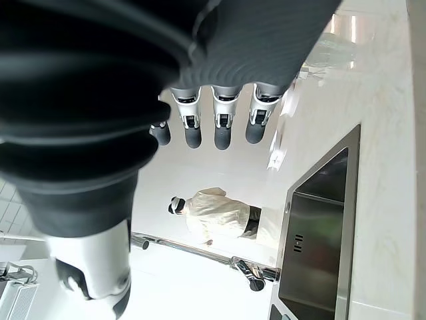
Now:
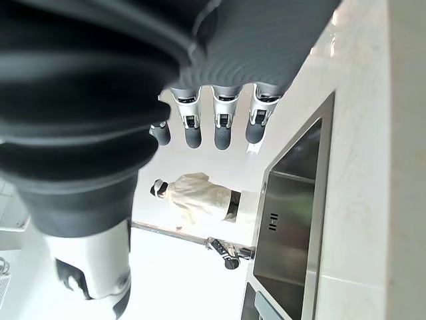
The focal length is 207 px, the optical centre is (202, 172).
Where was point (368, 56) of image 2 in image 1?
[392, 98]
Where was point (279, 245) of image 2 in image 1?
[305, 267]
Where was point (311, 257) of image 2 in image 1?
[342, 283]
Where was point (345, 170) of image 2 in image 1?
[374, 203]
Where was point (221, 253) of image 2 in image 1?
[245, 273]
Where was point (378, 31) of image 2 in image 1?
[401, 76]
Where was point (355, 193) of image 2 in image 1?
[384, 227]
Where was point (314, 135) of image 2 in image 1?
[340, 161]
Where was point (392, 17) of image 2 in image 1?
[414, 65]
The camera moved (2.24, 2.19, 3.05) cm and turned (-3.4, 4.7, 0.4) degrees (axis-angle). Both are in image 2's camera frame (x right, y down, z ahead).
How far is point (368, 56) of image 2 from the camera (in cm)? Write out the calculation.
Same point in image 1: (392, 98)
Lens distortion: small
Corrected for the turn = (392, 98) rotated by (3.4, -4.7, -0.4) degrees = (366, 88)
Parallax in y = 88 − 56 = 32 px
Pixels from centre = 88 − 172 = -84 px
Depth = (focal length × move down − pixels from centre × move ahead) ÷ parallax = (207 × 2.19 − (-84) × 3.05) ÷ 32 = (453.33 − (-256.2)) ÷ 32 = 709.53 ÷ 32 = 22.2 cm
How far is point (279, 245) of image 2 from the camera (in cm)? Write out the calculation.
Same point in image 1: (305, 267)
Lens distortion: small
Corrected for the turn = (305, 267) rotated by (3.4, -4.7, -0.4) degrees = (283, 249)
Parallax in x = 283 − 279 = 4 px, too small to triangulate
Estimated depth ≈ 56.5 cm
